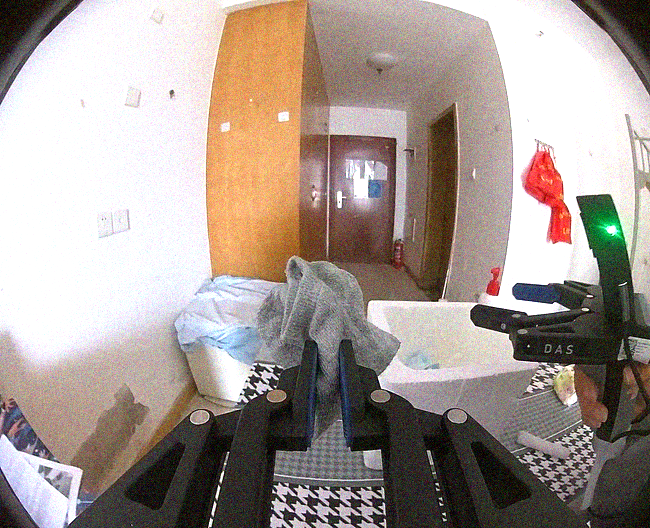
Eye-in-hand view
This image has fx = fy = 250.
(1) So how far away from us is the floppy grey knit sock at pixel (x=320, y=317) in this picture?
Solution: 0.117 meters.
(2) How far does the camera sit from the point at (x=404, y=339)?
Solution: 0.344 meters.
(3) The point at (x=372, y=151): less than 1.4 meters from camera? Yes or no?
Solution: No.
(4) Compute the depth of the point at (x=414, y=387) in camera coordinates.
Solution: 0.188 meters.
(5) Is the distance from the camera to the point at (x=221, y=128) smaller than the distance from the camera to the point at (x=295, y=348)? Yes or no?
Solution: No.
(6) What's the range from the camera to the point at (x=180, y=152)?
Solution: 1.003 meters.
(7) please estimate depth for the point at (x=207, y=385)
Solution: 1.185 meters.
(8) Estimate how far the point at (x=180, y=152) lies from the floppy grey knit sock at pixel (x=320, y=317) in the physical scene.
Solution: 1.353 meters.
